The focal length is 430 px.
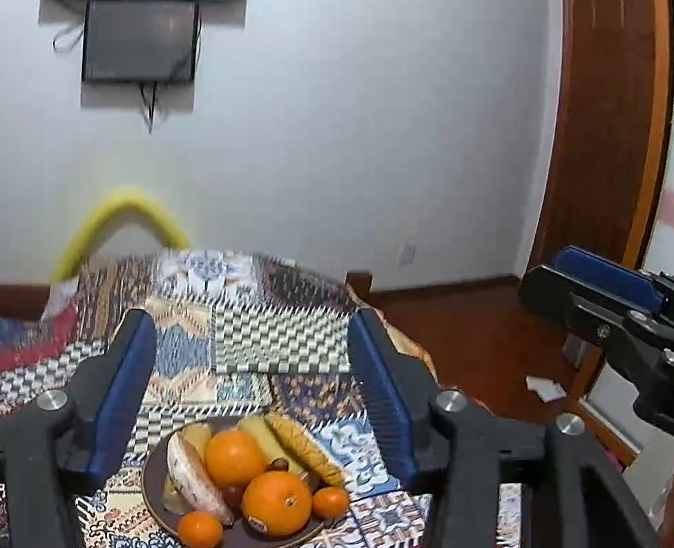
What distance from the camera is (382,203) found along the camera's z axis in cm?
186.1

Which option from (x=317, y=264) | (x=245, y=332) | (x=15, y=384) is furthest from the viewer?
(x=317, y=264)

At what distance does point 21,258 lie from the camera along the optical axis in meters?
1.30

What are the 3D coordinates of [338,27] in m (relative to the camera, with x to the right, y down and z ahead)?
(0.039, -0.936, 1.444)

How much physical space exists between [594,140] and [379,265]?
1284mm

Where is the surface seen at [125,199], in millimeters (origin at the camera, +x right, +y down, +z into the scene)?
(-760, -259, 1380)

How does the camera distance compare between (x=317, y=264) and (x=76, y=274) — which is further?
(x=317, y=264)

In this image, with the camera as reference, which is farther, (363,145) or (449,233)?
(449,233)

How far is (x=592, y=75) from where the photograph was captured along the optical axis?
170.4cm

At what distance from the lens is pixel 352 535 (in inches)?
13.63

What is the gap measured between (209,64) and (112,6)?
41.1 cm

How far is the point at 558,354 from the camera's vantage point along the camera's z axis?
1.81 metres

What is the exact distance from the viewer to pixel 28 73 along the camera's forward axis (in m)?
1.05

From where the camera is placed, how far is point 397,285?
6.925 ft

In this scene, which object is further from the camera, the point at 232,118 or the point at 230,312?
the point at 232,118

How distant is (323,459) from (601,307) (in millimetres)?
314

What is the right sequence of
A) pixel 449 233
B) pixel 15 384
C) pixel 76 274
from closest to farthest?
pixel 15 384
pixel 76 274
pixel 449 233

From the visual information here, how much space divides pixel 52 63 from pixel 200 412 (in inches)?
51.97

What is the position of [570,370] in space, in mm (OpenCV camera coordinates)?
(1077, 464, 1698)

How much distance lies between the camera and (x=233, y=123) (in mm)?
1447

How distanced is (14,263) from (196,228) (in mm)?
761

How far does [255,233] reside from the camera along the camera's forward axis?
1.67 meters

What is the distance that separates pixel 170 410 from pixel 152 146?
116.2 cm
